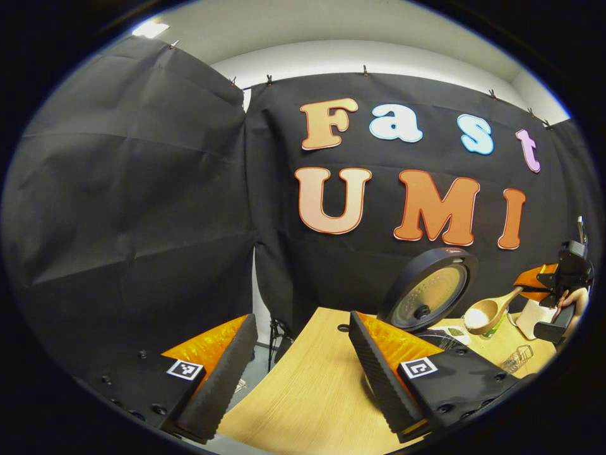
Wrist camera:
closest between point (259,364) and the rice cooker @ (429,296) = the rice cooker @ (429,296)
point (292,217) vs point (312,371) closest = point (312,371)
point (303,320) observed depth = 1.114m
